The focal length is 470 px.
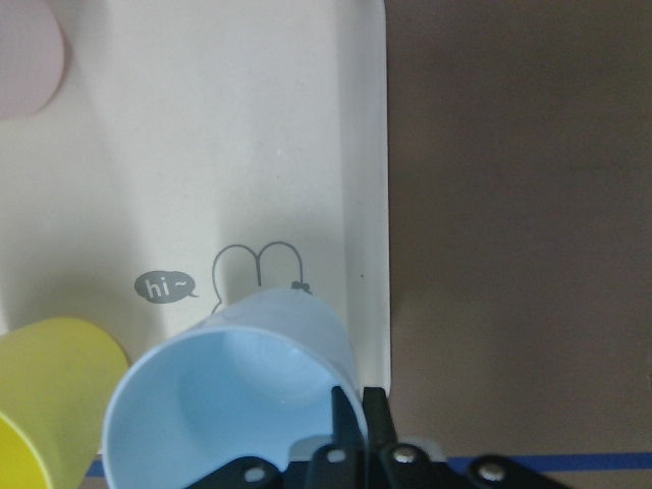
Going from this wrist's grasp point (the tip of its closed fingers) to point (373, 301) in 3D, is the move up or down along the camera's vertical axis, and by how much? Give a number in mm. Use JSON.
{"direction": "up", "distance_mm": 32}

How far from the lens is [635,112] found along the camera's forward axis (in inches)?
7.89

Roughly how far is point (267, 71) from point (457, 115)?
0.271 feet

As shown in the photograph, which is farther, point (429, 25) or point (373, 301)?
point (373, 301)

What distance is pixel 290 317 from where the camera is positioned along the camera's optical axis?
0.165 m

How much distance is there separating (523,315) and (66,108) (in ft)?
0.739

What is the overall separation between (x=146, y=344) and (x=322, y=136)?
5.13 inches

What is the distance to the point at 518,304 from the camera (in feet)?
0.729

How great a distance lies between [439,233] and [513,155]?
0.046 metres

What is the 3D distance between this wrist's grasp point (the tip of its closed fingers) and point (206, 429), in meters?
0.064

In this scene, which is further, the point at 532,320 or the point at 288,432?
the point at 532,320

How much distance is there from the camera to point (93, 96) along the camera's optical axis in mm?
201

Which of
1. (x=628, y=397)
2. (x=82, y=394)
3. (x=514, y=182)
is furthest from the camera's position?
(x=628, y=397)

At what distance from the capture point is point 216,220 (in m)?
0.213

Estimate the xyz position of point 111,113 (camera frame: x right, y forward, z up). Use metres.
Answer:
(-0.093, 0.203, 0.057)

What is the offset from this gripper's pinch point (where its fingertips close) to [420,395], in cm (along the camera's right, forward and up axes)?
(3.3, 7.5, -1.7)

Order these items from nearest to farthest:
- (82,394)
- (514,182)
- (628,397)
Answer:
1. (82,394)
2. (514,182)
3. (628,397)

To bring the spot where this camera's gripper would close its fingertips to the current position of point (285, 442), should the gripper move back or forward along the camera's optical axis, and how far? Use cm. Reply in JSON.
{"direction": "forward", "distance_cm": 2.8}

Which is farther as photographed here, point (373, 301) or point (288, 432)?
point (373, 301)

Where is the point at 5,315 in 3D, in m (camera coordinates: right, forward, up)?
(-0.155, 0.225, -0.033)

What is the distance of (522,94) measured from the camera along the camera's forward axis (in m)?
0.199

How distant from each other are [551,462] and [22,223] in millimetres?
283

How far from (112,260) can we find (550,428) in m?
0.229

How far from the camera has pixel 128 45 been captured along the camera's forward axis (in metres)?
0.196

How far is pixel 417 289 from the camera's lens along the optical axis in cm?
22.1

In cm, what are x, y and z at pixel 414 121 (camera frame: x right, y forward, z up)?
(3.7, 20.3, 5.4)

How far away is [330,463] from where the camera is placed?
0.110m
